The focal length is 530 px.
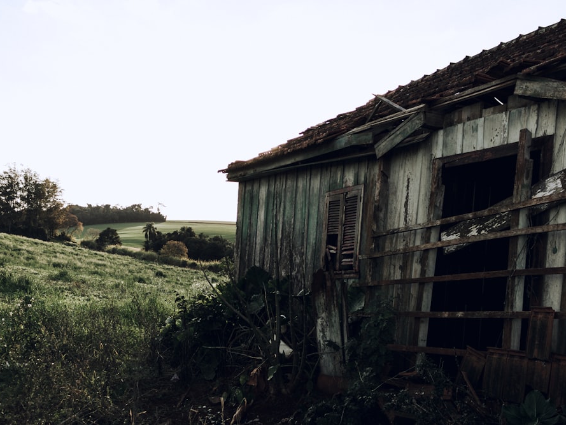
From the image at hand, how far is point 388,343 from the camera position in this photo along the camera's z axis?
559 centimetres

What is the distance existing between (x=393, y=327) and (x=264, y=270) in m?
3.37

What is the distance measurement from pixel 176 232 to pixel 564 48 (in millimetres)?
38092

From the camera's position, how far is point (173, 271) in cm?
2725

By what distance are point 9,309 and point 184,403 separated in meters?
4.40

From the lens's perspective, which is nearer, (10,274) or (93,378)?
(93,378)

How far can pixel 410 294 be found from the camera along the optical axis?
5.92m

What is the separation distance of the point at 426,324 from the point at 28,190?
166 ft

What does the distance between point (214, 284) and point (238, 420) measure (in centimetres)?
1190

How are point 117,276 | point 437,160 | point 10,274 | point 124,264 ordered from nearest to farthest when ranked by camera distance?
point 437,160
point 10,274
point 117,276
point 124,264

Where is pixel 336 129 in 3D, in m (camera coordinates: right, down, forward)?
(0.78, -1.22, 7.70)

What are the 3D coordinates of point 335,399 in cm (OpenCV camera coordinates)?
(49, 174, 488)

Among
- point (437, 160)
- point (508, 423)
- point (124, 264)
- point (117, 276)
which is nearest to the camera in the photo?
point (508, 423)

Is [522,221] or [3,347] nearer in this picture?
[522,221]

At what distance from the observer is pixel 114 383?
6.41m

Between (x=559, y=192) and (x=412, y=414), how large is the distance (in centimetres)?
220

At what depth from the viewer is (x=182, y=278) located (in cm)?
2367

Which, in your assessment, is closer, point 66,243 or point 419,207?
point 419,207

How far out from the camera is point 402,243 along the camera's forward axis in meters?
6.18

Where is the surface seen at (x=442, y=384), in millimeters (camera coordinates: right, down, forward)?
(1340, 1441, 4397)

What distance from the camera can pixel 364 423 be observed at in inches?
184

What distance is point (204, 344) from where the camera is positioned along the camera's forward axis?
732 centimetres

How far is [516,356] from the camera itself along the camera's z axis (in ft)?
14.2
